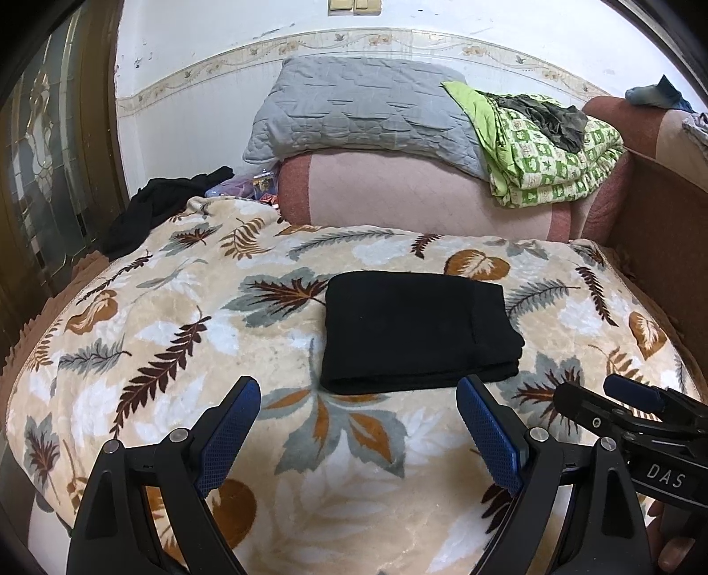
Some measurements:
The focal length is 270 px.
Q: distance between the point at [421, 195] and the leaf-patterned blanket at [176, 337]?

56.1 centimeters

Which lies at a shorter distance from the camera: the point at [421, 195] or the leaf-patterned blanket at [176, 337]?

The leaf-patterned blanket

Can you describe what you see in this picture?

A folded black cloth lies on a leaf-patterned blanket, with a grey pillow and a green and white patterned quilt piled behind it, and gripper fingers in the foreground.

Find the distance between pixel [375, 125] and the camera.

53.8 centimeters

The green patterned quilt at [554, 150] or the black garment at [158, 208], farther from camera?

The black garment

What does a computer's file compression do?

It makes files take up less space.

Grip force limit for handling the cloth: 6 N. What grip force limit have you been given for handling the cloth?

The grip force limit is 6 N.

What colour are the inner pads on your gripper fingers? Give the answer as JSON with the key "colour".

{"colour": "blue"}

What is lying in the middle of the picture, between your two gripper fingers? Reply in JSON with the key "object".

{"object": "folded black cloth"}

